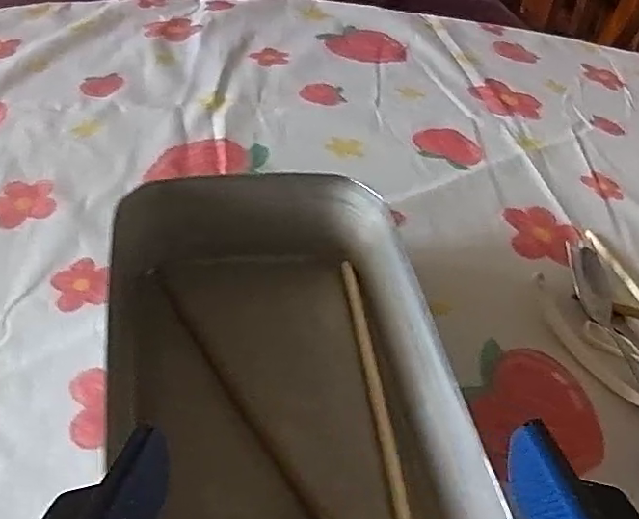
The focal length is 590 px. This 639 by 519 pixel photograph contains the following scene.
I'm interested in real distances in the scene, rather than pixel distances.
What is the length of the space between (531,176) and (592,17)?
0.590 m

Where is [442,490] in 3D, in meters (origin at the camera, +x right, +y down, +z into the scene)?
(0.050, 0.093, 0.224)

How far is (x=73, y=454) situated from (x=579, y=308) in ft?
0.898

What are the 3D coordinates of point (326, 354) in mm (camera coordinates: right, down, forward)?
(3, 44, 272)

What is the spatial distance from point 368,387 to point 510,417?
0.226 feet

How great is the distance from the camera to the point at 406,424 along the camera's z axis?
248 mm

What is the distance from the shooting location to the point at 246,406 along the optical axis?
0.247 m

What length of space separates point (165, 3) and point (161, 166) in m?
0.283

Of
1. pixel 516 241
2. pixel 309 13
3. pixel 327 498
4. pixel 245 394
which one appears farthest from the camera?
pixel 309 13

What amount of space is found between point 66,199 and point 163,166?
0.214 ft

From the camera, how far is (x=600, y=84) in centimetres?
56.2

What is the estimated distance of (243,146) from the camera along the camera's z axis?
385 mm

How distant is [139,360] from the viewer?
25.6cm

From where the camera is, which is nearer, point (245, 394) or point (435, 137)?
point (245, 394)

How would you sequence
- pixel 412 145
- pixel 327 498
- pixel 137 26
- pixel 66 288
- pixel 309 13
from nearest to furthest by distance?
pixel 327 498
pixel 66 288
pixel 412 145
pixel 137 26
pixel 309 13

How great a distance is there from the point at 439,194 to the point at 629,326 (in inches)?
5.73

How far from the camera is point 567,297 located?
0.322 m

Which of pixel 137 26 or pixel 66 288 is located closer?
pixel 66 288

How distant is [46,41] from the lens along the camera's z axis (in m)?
0.473

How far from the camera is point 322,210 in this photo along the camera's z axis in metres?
0.291

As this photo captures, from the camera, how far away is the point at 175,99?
417 millimetres

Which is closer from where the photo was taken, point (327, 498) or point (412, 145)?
point (327, 498)

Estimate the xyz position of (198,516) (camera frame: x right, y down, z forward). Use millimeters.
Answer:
(-47, 98, 209)
